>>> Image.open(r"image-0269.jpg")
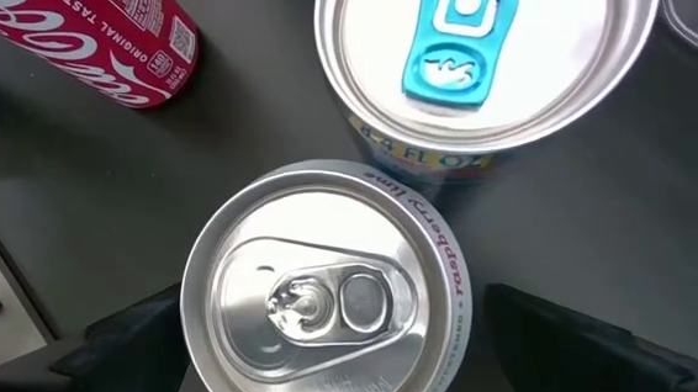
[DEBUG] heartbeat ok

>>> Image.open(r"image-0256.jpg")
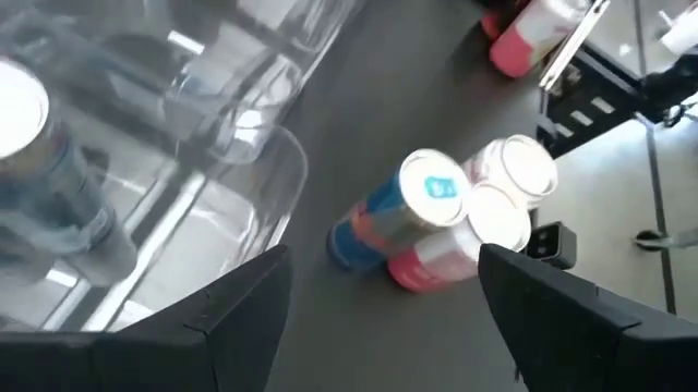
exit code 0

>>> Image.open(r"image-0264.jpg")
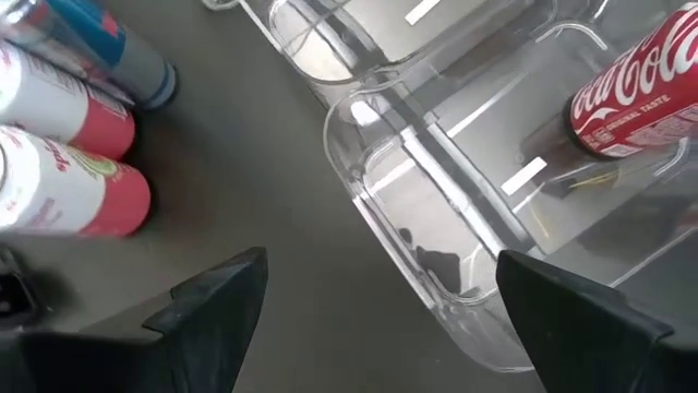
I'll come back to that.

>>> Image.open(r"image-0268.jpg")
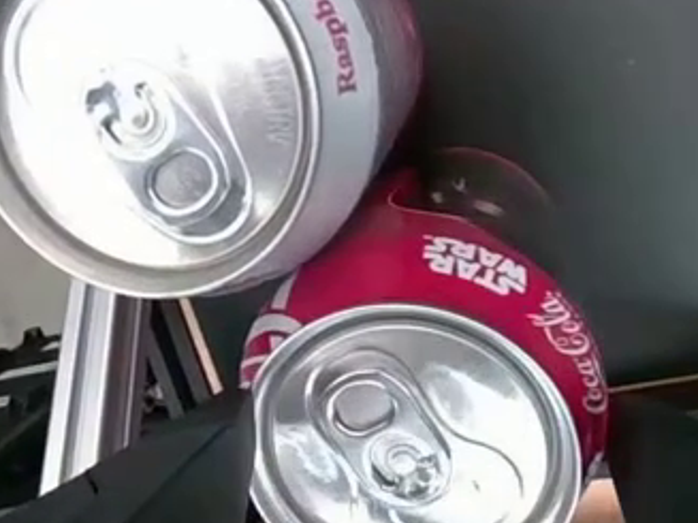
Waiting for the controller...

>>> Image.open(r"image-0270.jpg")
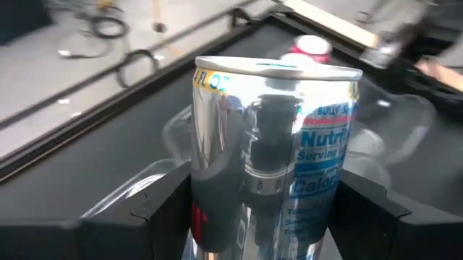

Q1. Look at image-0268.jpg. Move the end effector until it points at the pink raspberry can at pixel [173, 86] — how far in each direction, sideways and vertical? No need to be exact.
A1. Left 4 cm, up 5 cm

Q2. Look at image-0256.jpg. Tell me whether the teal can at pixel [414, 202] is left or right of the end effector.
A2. Right

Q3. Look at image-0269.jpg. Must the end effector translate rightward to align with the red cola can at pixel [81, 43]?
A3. No

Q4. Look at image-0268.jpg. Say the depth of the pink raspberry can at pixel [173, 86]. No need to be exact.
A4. 10 cm

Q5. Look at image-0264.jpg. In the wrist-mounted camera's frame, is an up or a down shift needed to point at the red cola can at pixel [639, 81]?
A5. Up

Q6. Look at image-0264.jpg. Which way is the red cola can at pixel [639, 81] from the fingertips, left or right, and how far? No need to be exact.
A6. Right 15 cm

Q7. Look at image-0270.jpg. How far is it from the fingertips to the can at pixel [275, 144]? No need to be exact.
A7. 5 cm

